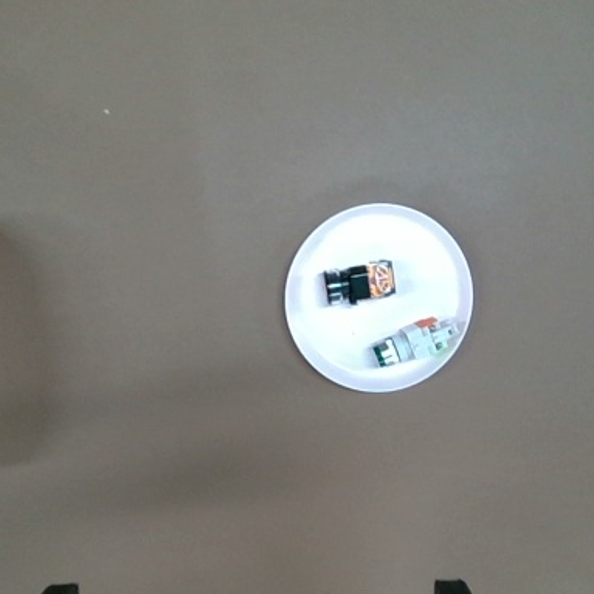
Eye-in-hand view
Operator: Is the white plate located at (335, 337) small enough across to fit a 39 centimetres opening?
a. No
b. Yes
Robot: b. Yes
